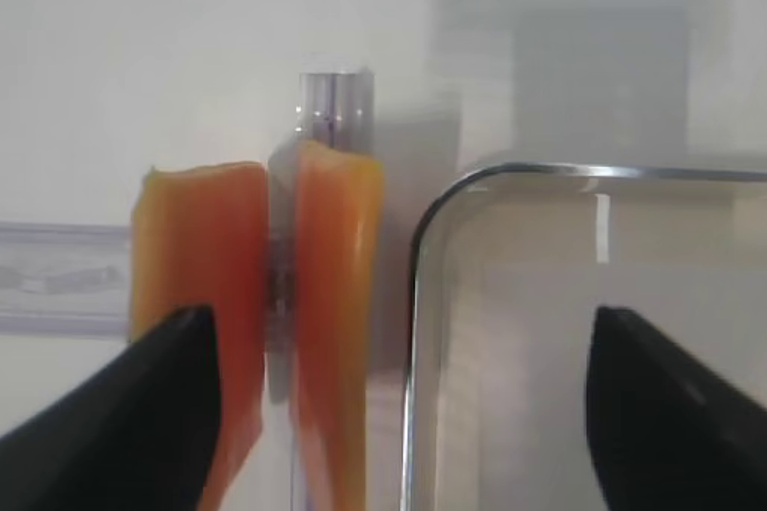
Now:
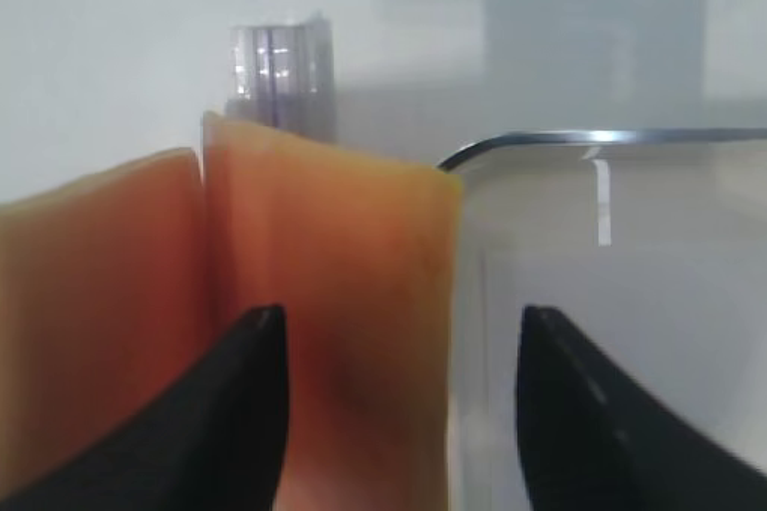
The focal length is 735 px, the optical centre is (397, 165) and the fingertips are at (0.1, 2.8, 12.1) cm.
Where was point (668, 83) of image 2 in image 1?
[659, 134]
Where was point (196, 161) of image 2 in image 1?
[265, 173]
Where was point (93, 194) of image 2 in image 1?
[211, 179]
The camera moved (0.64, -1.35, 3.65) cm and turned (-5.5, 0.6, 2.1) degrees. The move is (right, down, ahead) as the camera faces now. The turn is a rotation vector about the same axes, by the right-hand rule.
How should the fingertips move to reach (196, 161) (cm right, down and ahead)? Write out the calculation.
Same point in image 1: (265, 173)
Lens distortion: small
Corrected for the turn = (265, 173) rotated by (5.5, -0.6, -2.1) degrees = (256, 107)
Parallax in x = 256 - 196 = 60 px
Pixels from centre = 256 - 397 = -141 px
Depth = (focal length * move right - pixels from centre * move ahead) / parallax = (735 * 0.64 - (-141) * 3.65) / 60 = (470.4 - (-514.65)) / 60 = 985.05 / 60 = 16.4 cm
Right of the camera = (x - centre x) * depth / focal length = (196 - 397) * 16.4 / 735 = -4.5 cm
Down from the camera = (y - centre y) * depth / focal length = (161 - 165) * 16.4 / 735 = -0.1 cm
Offset = (right, down, depth) - fingertips = (-4.5, -0.1, 16.4) - (0.1, 2.8, 12.1) = (-4.6, -2.9, 4.3) cm
Would the fingertips close on that exact spot? no
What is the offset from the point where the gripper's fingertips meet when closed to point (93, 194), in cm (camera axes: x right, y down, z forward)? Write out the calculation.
Same point in image 1: (211, 179)
Lens distortion: small
Corrected for the turn = (211, 179) rotated by (5.5, -0.6, -2.1) degrees = (202, 115)
Parallax in x = 202 - 93 = 109 px
Pixels from centre = 202 - 397 = -195 px
Depth = (focal length * move right - pixels from centre * move ahead) / parallax = (735 * 0.64 - (-195) * 3.65) / 109 = (470.4 - (-711.75)) / 109 = 1182.15 / 109 = 10.8 cm
Right of the camera = (x - centre x) * depth / focal length = (93 - 397) * 10.8 / 735 = -4.5 cm
Down from the camera = (y - centre y) * depth / focal length = (194 - 165) * 10.8 / 735 = 0.4 cm
Offset = (right, down, depth) - fingertips = (-4.5, 0.4, 10.8) - (0.1, 2.8, 12.1) = (-4.6, -2.4, -1.3) cm
Would the fingertips close on that exact spot? no
